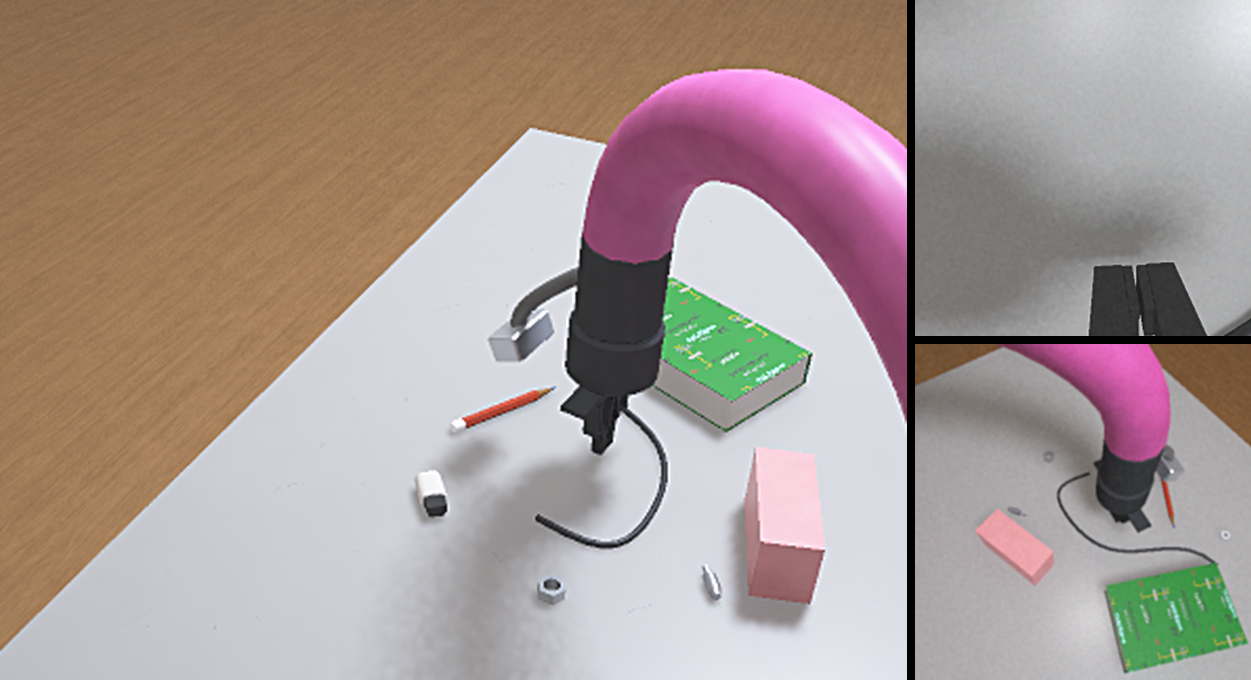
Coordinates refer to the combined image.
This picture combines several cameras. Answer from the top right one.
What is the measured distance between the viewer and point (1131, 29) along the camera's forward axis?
84 mm

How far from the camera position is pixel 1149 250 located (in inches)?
4.47

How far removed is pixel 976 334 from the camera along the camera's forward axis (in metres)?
0.128

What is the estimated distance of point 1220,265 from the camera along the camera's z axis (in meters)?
0.117
